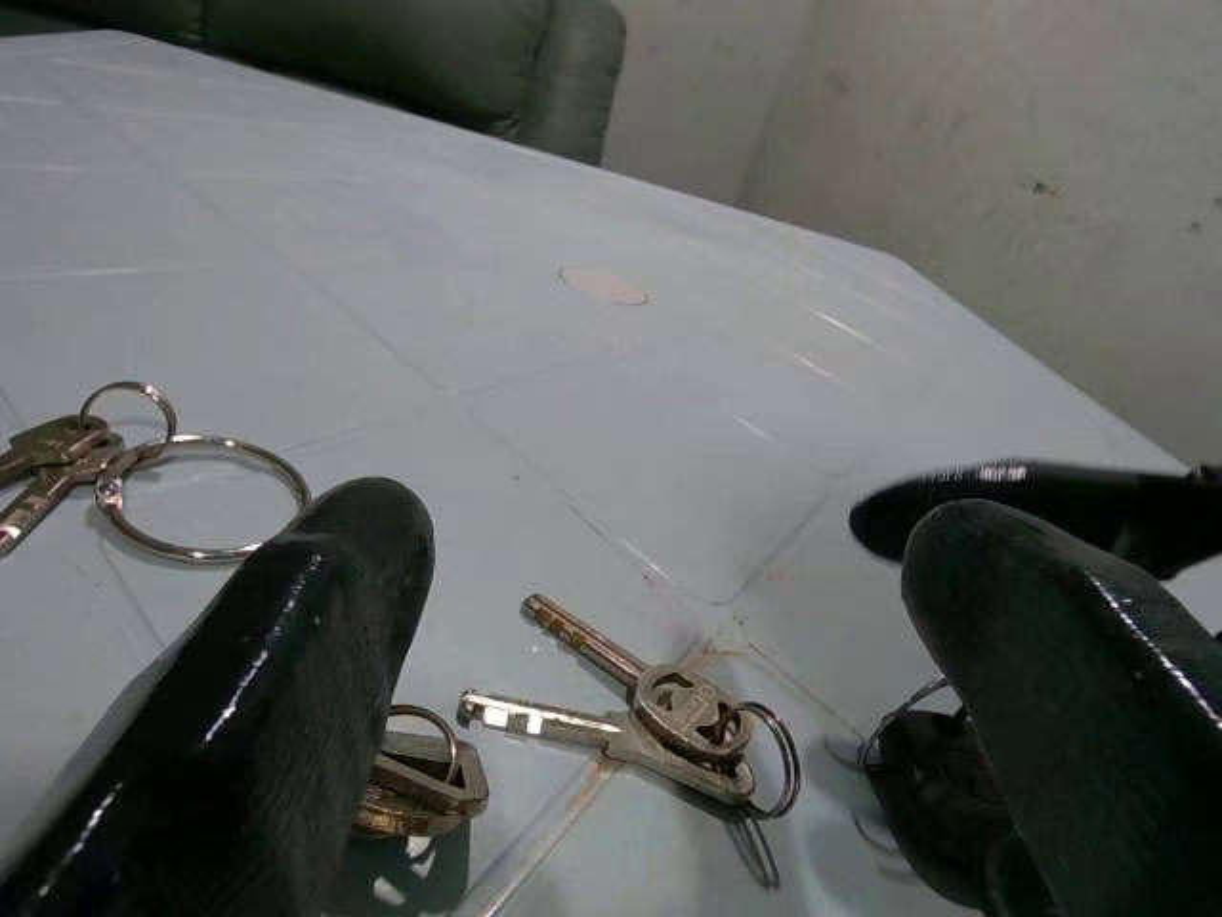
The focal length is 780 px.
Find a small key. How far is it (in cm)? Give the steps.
Position in the image: (613, 734)
Edge pixels: (464, 693), (754, 782)
Apparent size = sqrt((754 - 464)^2 + (782 - 693)^2) = 303 px
Physical size ≈ 6.1 cm
Depth = focal length * physical size / apparent size = 780 * 6.1 / 303 = 15.7 cm
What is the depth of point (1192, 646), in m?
0.065
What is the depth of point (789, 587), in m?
0.222
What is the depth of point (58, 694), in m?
0.125
